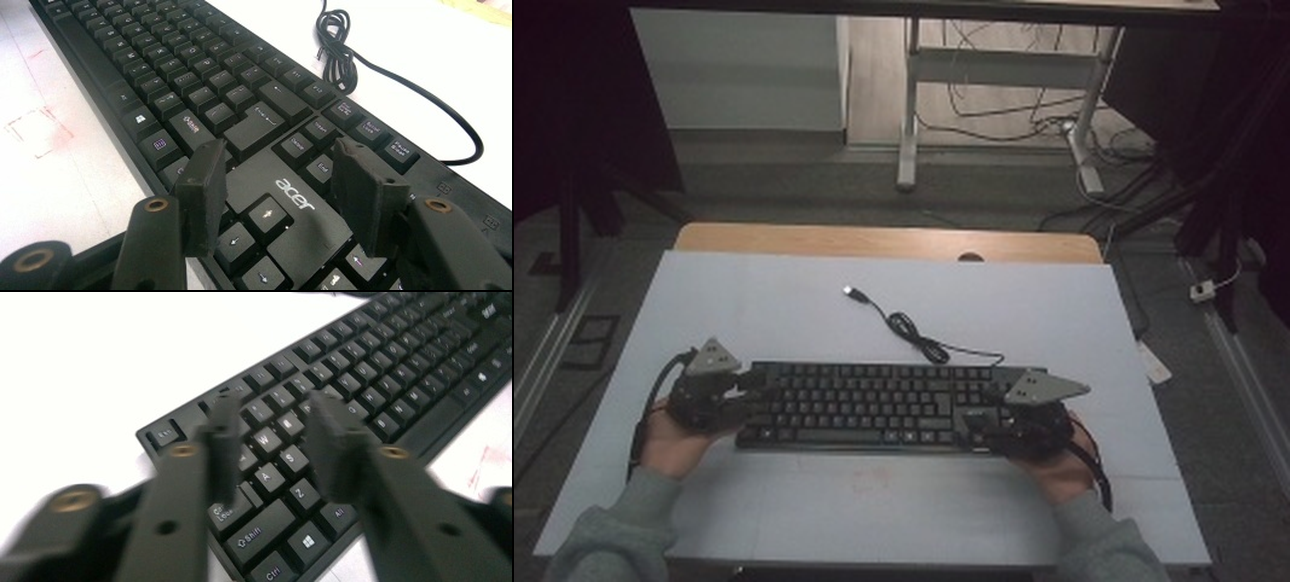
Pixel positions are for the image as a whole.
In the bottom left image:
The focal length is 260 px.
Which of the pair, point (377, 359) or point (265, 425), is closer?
point (265, 425)

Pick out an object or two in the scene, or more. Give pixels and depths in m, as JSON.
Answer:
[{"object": "keyboard", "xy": [362, 383], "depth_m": 0.189}]

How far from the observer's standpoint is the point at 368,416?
0.175 meters

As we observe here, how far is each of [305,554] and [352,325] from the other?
18.2cm

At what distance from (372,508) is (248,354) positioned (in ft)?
0.581

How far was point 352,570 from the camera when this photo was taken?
0.145 m

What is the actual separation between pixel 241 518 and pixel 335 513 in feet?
0.166

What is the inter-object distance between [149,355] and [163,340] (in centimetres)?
2.0

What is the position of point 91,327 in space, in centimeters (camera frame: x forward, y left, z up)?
(22.6, 14.3, 9.5)

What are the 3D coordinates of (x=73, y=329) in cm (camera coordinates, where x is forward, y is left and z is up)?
(22.4, 15.7, 9.3)

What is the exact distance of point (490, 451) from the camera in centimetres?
19.0

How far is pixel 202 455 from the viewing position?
7.9 centimetres

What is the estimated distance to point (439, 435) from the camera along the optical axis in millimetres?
173

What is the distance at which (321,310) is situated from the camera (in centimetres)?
25.8

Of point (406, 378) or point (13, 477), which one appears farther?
point (406, 378)

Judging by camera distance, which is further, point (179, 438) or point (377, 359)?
point (377, 359)

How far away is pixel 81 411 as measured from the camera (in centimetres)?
18.4

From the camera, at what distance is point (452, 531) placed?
0.056m
